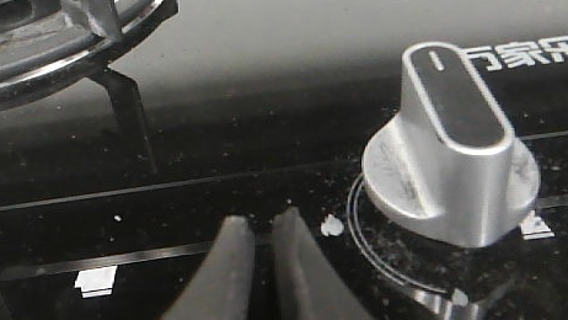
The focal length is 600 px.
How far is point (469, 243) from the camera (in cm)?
13.9
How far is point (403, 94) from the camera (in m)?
0.154
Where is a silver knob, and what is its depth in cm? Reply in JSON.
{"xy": [453, 152], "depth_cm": 12.6}
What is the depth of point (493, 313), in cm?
13.6
